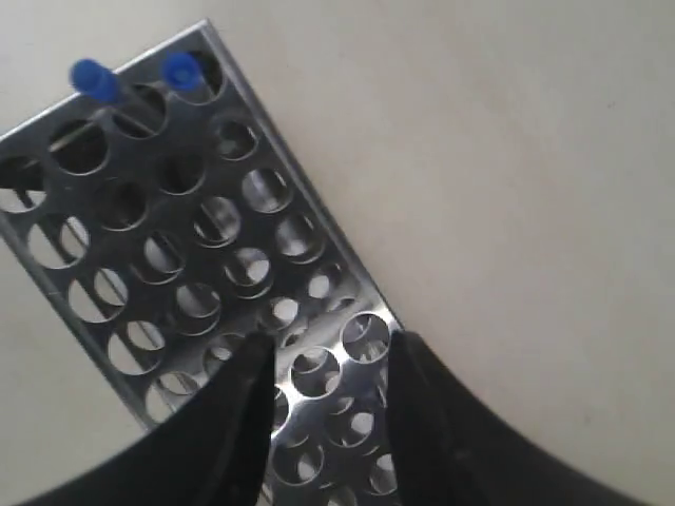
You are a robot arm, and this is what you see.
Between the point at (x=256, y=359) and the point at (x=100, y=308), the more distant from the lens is the point at (x=100, y=308).
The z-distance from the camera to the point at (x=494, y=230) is 323 mm.
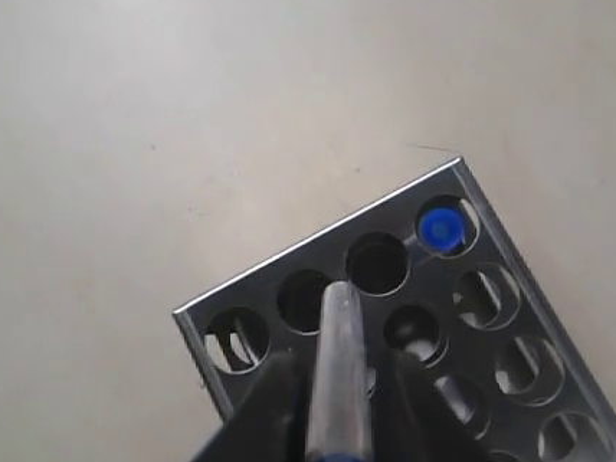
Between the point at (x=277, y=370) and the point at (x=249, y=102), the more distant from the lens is the point at (x=249, y=102).
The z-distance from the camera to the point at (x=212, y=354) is 236 mm.
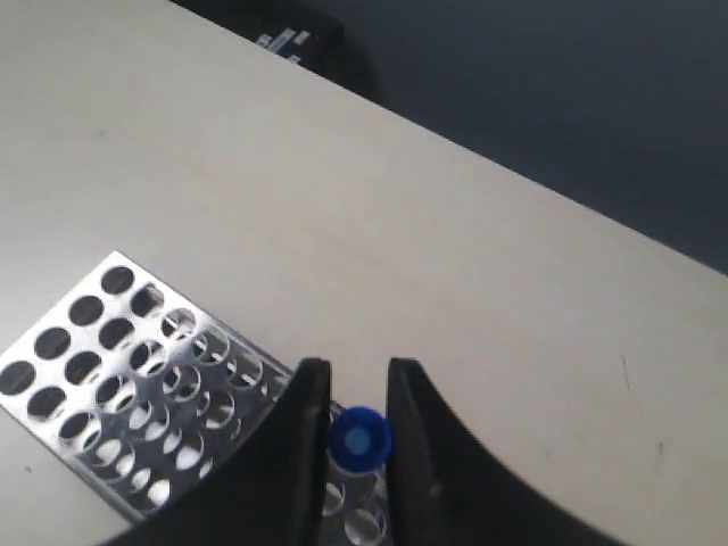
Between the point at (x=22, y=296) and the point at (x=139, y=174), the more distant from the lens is the point at (x=139, y=174).
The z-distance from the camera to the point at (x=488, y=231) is 505 mm.
